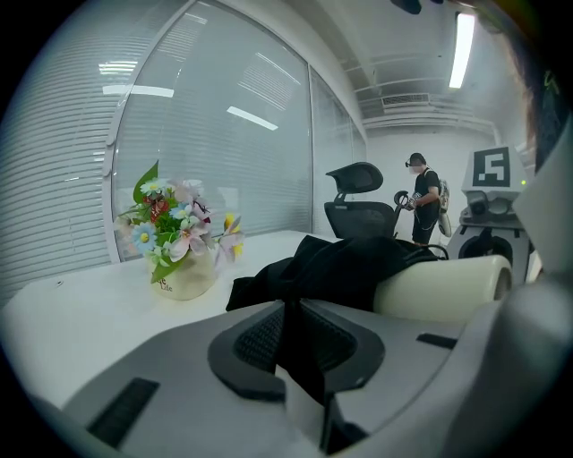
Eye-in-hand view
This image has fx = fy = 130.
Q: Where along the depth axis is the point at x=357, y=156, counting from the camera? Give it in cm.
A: 194.5 cm
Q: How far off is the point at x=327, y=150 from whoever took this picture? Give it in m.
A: 1.131 m
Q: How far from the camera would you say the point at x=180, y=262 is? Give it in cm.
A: 14.3 cm
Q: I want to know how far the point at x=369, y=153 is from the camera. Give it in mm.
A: 2475 mm
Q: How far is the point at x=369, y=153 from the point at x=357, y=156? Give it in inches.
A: 37.0 in
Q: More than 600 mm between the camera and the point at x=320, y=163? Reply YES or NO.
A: YES
